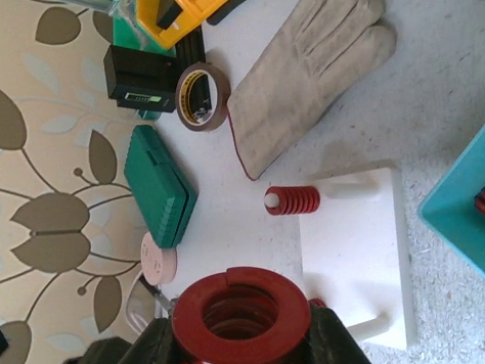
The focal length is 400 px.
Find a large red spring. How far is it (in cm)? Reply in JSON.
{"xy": [241, 318], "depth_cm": 9.8}
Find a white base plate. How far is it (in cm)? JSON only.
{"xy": [353, 240], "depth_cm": 37.9}
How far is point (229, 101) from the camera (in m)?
0.55
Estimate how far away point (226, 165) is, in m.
0.58
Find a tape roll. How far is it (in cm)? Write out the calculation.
Position in the image: (194, 121)
Endpoints: (203, 63), (203, 130)
Size in the image = 130 − 63 = 67 px
Real size ≈ 9.5 cm
Distance from the camera = focal length × real size / size in the image = 400 × 9.5 / 67 = 56.7 cm
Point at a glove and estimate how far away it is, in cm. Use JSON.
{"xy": [328, 44], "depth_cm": 39.4}
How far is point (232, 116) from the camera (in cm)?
54.1
